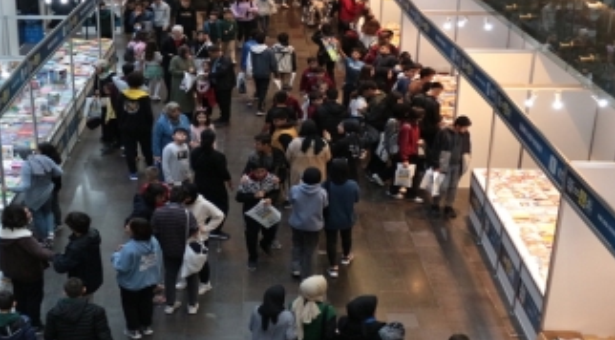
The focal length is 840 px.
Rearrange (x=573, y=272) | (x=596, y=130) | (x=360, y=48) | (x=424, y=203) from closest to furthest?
(x=573, y=272)
(x=596, y=130)
(x=424, y=203)
(x=360, y=48)

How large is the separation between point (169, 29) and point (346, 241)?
28.9 feet

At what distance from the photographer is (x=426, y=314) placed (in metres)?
8.73

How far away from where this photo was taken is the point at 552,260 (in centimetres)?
764

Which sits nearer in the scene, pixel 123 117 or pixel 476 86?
pixel 476 86

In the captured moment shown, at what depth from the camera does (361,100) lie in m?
11.5

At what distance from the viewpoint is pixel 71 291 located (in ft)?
21.1

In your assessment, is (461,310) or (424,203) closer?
(461,310)

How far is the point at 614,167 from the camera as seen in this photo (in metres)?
7.32

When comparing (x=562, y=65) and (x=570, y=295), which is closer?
(x=570, y=295)

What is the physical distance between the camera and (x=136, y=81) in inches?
448

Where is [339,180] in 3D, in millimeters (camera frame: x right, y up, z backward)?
(320, -109, -8759)

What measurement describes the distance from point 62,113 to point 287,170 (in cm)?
458

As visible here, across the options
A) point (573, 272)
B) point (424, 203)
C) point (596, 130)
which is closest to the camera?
point (573, 272)

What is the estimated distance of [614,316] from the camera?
792cm

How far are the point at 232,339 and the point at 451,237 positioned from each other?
138 inches

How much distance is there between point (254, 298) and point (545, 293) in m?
2.94

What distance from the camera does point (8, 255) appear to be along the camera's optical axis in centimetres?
752

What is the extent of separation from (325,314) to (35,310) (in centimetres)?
303

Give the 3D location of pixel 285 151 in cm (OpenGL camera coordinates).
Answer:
(-27, 21, -999)

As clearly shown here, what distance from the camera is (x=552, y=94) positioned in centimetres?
955

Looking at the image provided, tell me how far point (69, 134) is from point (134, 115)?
1945 millimetres

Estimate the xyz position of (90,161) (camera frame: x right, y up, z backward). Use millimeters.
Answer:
(-3265, 129, -12530)
